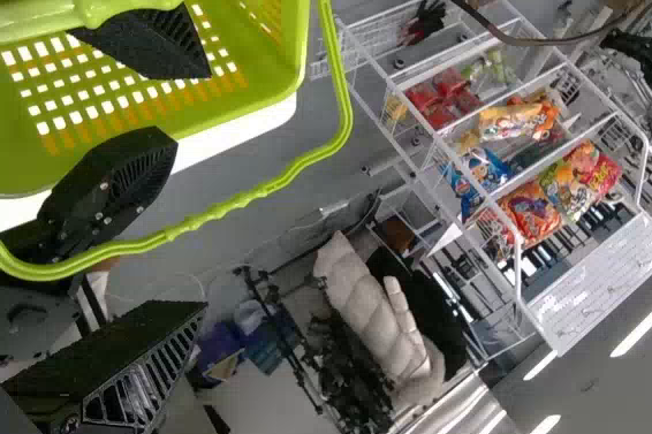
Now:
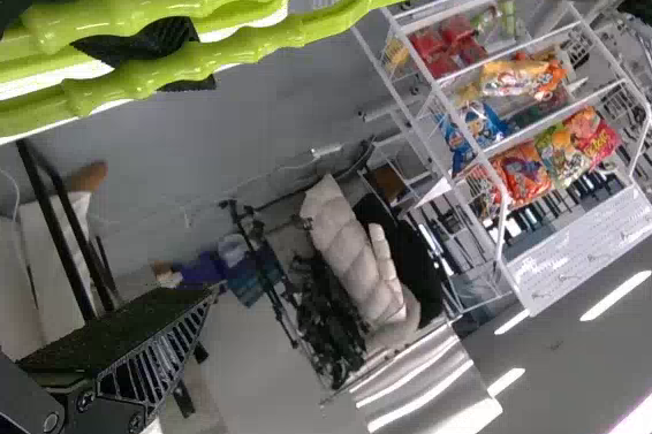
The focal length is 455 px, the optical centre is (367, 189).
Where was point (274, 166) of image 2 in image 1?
[285, 228]
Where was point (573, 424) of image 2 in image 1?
out of view
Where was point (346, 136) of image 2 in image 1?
[352, 192]
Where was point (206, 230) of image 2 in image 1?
[222, 299]
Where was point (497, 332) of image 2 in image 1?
[526, 377]
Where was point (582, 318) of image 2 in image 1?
[612, 354]
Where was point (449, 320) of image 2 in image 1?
[475, 369]
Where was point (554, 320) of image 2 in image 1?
[583, 359]
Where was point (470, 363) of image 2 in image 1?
[503, 413]
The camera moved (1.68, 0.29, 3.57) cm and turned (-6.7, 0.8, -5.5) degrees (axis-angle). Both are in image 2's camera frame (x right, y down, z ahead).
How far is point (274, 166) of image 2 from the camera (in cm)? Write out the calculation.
Match in image 1: (285, 228)
Lens distortion: small
With the camera's turn undone = (285, 228) rotated by (6.7, -0.8, 5.5) degrees = (278, 166)
Parallax in x = 278 − 274 = 4 px, too small to triangulate
Depth ≈ 313.4 cm
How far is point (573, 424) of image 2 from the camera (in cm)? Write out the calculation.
Match in image 1: out of view, so can't triangulate
Depth ≈ 373.8 cm
